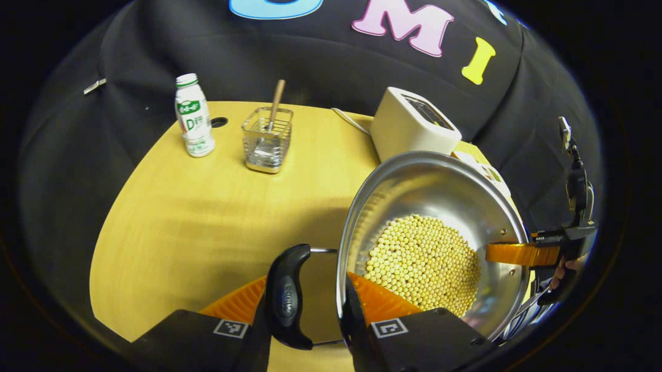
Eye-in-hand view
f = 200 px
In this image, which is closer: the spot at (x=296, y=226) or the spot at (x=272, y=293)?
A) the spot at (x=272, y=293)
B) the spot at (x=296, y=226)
A
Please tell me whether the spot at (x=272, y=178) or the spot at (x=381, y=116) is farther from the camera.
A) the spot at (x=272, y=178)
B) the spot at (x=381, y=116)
B
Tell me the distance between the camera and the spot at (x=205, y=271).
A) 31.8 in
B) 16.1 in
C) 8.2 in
C
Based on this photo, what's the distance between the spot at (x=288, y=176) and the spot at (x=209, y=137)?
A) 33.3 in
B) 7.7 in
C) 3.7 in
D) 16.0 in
B
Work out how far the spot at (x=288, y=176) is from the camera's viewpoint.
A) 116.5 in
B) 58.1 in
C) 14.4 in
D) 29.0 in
C
